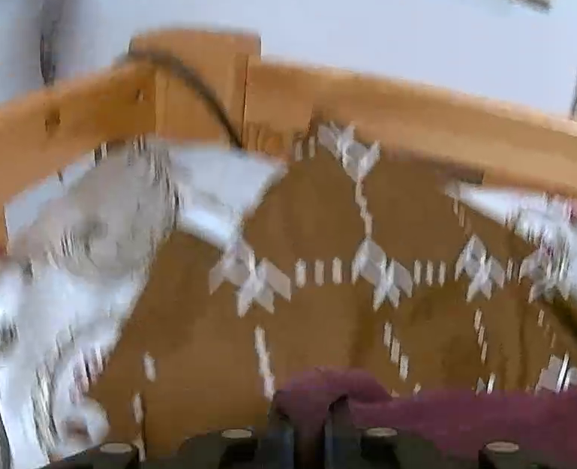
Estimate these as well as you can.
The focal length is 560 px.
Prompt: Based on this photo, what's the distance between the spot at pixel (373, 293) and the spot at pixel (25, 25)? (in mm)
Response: 516mm

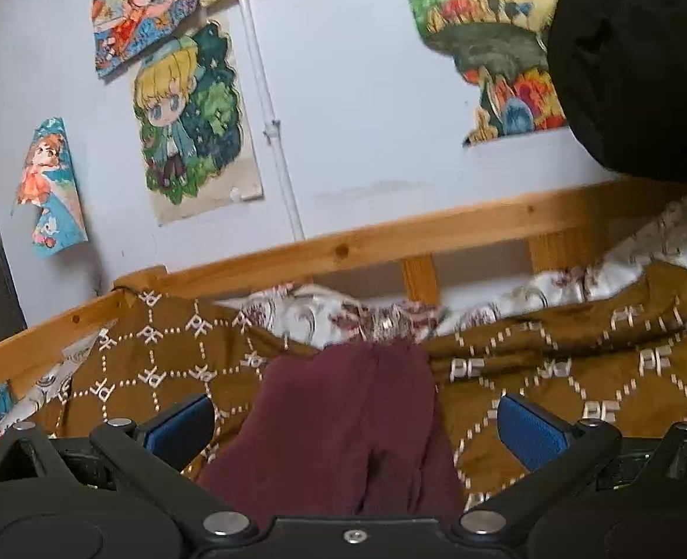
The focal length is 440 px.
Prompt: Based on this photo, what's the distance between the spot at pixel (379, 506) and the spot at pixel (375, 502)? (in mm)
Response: 4mm

